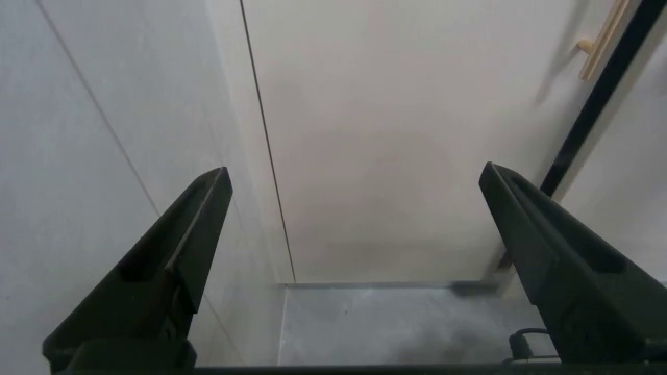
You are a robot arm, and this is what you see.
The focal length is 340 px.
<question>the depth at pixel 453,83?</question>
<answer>approx. 14.8 inches</answer>
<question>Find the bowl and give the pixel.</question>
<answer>The camera can't see the bowl from here.</answer>
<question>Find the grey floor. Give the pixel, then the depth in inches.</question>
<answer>387,324, 29.2 inches</answer>
